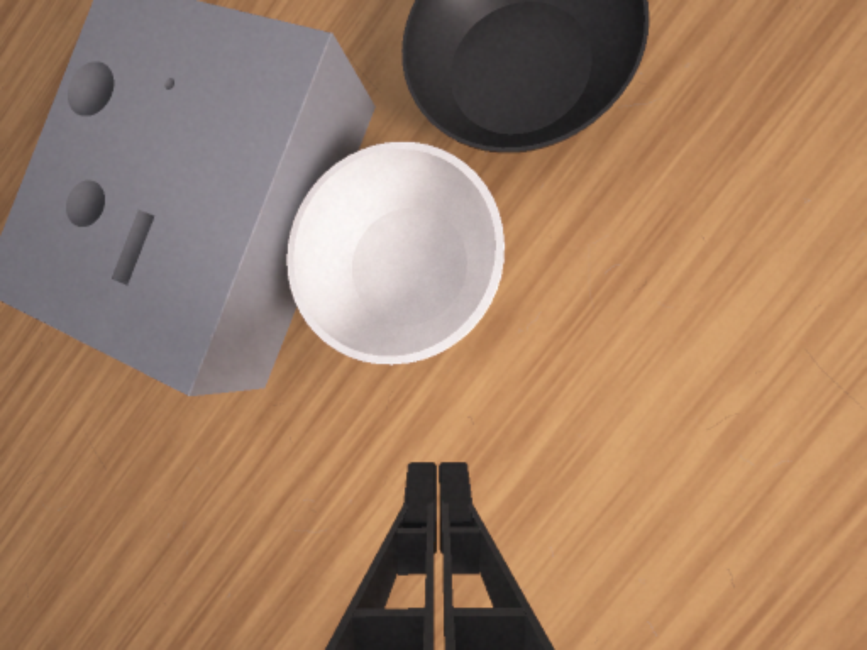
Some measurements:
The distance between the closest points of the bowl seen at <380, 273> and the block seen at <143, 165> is 0.004 meters.
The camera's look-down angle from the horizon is 77°.
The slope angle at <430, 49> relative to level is 46°.
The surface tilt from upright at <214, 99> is 90°.
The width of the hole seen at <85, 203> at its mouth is 0.019 meters.
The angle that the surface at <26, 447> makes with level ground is 0°.
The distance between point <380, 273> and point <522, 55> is 0.111 meters.
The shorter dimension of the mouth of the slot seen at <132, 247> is 0.008 meters.
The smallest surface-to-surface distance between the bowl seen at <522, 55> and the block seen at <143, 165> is 0.020 meters.
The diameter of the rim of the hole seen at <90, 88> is 0.023 meters.
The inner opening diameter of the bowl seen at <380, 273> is 0.078 meters.
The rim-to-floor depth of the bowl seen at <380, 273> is 0.025 meters.
